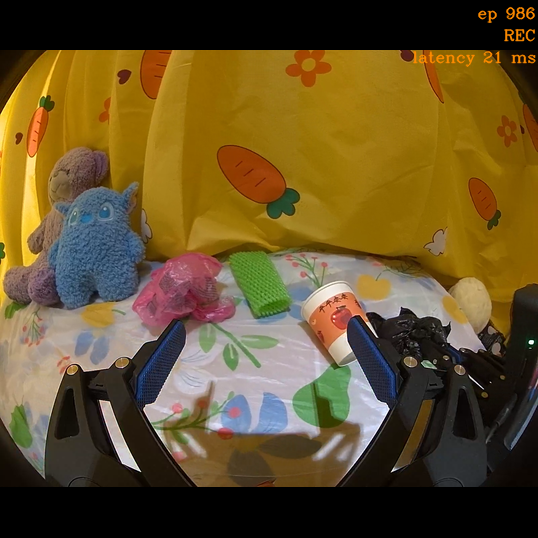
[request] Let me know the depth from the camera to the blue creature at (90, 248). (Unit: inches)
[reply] around 8.9 inches
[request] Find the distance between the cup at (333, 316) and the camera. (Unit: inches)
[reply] around 8.0 inches
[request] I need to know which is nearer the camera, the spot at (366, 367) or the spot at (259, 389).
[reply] the spot at (366, 367)
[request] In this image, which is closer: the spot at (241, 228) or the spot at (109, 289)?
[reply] the spot at (109, 289)
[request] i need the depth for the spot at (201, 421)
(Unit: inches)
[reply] around 5.6 inches
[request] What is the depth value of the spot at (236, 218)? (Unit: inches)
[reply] around 14.2 inches
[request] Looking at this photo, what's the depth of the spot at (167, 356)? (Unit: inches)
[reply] around 3.4 inches
